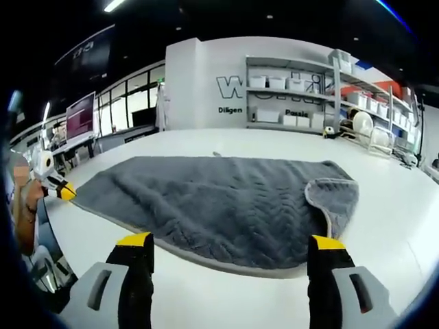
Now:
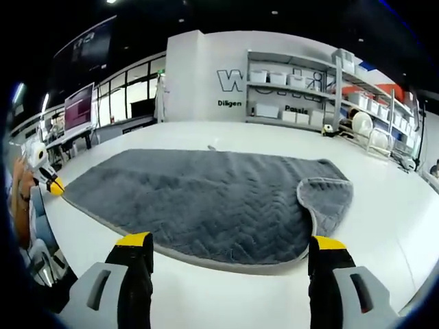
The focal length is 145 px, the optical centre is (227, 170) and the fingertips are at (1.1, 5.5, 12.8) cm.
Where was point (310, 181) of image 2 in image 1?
[317, 181]
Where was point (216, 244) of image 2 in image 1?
[234, 247]
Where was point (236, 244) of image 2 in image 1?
[255, 248]
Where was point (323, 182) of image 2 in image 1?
[330, 183]
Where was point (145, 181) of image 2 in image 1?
[153, 187]
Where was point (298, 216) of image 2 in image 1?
[308, 218]
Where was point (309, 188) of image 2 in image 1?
[316, 189]
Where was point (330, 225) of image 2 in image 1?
[342, 222]
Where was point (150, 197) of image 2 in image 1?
[161, 202]
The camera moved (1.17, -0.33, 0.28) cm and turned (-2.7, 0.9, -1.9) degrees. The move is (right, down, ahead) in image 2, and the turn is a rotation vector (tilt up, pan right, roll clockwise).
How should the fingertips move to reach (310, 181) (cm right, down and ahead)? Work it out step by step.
Match in image 1: (317, 181)
Lens distortion: too large to triangulate
Depth by eye ≈ 23.4 cm
Right of the camera ≈ 15.1 cm
Down from the camera ≈ 1.9 cm
From the fingertips = (right, down, depth) − fingertips = (15.1, 1.9, 23.4) − (1.1, 5.5, 12.8) = (14.0, -3.6, 10.6) cm
Between the fingers? no
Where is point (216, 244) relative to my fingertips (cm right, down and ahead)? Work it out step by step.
Match in image 1: (234, 247)
Lens distortion: too large to triangulate
Depth by eye ≈ 14.7 cm
Right of the camera ≈ -1.2 cm
Down from the camera ≈ 8.2 cm
From the fingertips = (right, down, depth) − fingertips = (-1.2, 8.2, 14.7) − (1.1, 5.5, 12.8) = (-2.3, 2.7, 1.9) cm
Between the fingers? no
